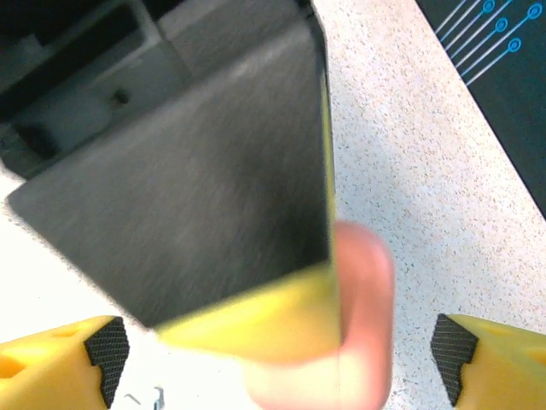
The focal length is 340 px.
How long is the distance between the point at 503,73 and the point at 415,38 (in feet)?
0.49

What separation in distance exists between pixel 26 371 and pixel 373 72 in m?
0.54

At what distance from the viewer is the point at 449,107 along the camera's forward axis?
0.52 m

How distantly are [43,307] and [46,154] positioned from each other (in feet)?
0.99

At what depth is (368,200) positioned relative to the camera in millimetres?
422

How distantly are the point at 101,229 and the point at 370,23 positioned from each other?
60.1 cm

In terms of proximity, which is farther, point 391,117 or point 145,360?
point 391,117

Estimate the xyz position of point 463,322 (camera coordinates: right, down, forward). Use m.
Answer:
(0.047, 0.028, 0.081)

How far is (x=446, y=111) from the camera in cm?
51.4

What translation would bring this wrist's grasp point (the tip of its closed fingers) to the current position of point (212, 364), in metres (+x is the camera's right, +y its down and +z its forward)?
(-0.060, 0.112, 0.220)

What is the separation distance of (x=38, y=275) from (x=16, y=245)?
0.117 feet

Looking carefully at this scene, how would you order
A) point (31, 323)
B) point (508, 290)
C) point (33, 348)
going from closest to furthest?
point (33, 348), point (31, 323), point (508, 290)

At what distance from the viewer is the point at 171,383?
30.0 centimetres

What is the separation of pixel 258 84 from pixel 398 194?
16.85 inches

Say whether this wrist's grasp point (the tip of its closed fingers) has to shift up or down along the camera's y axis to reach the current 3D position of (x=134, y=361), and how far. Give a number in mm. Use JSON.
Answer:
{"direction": "down", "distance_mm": 103}

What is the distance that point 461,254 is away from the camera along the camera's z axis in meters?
0.43

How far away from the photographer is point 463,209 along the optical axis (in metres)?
0.46

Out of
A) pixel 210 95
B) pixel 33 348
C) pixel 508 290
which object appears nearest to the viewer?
pixel 210 95

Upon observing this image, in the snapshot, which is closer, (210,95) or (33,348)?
(210,95)

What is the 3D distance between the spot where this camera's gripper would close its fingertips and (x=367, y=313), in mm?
28

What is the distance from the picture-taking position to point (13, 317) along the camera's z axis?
0.29 m

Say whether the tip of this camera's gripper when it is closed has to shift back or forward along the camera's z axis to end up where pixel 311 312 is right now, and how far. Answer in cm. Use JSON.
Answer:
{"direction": "back", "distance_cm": 3.8}

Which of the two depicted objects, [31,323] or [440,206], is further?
[440,206]

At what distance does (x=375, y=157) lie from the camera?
17.63 inches

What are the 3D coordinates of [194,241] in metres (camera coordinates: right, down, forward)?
(-0.012, 0.005, 0.050)

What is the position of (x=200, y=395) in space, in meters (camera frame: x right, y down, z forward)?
(-0.068, 0.170, 0.302)

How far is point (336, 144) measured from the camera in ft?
1.44
